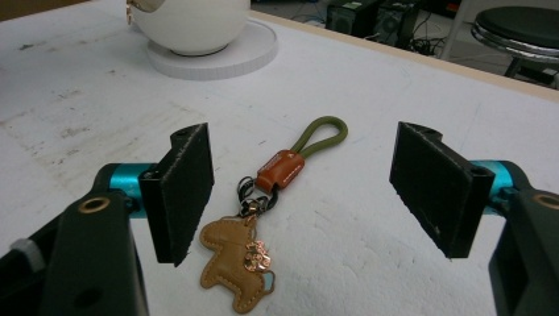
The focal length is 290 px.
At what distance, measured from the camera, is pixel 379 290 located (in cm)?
15.7

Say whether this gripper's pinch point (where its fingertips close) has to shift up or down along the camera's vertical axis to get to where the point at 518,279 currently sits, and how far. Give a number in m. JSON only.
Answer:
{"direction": "down", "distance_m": 0.022}

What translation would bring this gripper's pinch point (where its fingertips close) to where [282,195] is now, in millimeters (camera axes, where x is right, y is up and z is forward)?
(-6, -21, 93)

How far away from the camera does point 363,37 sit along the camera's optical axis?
5.169 feet

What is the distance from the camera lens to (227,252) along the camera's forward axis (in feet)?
0.55

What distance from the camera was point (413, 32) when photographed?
1701 millimetres

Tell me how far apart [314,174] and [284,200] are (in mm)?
35

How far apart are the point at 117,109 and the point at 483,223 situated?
323 millimetres

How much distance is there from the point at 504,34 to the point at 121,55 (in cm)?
91.4

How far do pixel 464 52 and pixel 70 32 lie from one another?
213.4 cm

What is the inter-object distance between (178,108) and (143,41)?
0.20 meters

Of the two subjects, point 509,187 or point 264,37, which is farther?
point 264,37

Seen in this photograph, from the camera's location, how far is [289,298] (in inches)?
6.08

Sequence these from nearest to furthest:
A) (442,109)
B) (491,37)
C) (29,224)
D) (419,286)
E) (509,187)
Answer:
(509,187) → (419,286) → (29,224) → (442,109) → (491,37)

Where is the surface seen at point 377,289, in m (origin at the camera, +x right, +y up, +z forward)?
(0.054, -0.073, 0.158)

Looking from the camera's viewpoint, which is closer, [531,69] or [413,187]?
[413,187]

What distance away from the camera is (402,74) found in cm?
33.1

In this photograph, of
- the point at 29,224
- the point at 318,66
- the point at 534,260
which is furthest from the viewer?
the point at 318,66

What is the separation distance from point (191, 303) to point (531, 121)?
1.066 ft

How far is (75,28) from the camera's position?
44.8cm

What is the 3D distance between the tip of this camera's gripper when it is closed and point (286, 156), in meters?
0.10

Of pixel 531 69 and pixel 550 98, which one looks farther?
pixel 531 69

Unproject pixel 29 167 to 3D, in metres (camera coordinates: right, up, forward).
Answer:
(-0.199, -0.008, 0.226)

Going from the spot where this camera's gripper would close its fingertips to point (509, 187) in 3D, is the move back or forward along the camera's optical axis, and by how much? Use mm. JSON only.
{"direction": "back", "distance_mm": 32}

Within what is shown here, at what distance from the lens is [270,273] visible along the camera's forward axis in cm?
16.1

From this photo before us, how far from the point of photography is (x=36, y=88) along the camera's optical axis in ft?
1.03

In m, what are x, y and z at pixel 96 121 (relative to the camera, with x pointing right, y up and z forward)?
(-0.172, 0.034, 0.269)
